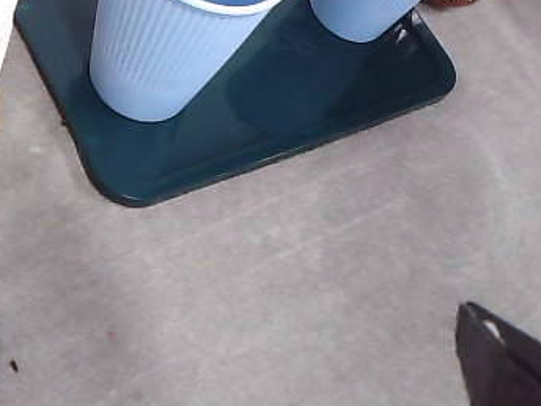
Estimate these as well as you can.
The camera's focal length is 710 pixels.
The distance between the lens and the tray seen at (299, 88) is 42.9 cm.
To line the gripper up with the tray, it needs to move 4.2 cm to the right.
